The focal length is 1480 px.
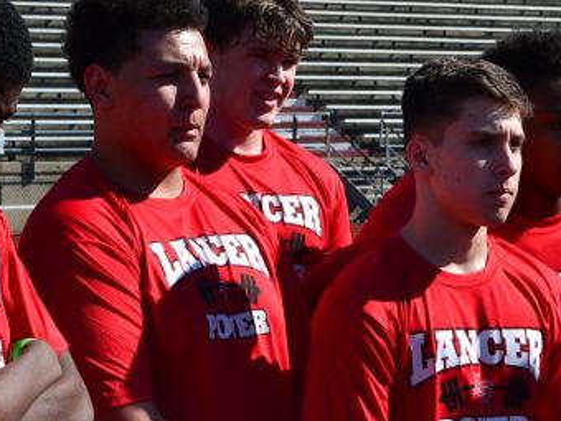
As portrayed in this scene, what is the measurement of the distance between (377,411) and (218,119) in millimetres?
1284

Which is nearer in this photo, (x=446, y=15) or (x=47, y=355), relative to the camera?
(x=47, y=355)

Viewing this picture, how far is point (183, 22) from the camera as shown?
343 centimetres

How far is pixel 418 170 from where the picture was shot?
344 cm

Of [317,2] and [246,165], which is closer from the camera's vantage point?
[246,165]

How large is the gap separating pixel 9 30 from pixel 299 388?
1.17m

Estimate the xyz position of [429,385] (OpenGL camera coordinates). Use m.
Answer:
(0.33, -0.38, -3.23)

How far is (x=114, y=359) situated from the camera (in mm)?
3201

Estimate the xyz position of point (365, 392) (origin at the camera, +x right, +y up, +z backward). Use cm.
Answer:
(18, -39, -317)

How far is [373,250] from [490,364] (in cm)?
38

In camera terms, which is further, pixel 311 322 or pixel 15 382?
pixel 311 322

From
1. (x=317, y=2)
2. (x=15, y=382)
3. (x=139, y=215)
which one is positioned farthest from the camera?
(x=317, y=2)

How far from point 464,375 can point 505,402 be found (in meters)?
0.13

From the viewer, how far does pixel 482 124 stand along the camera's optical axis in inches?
132

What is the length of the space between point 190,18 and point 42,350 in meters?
0.91

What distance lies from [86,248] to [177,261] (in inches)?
8.4

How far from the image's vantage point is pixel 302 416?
3.28 meters

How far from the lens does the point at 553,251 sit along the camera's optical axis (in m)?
3.86

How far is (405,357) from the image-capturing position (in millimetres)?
3236

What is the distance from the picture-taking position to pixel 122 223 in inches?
130

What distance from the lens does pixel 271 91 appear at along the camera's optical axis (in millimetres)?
4139

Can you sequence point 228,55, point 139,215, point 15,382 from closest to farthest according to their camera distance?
point 15,382 → point 139,215 → point 228,55

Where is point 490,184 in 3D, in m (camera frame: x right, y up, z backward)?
(0.47, 0.06, -3.31)
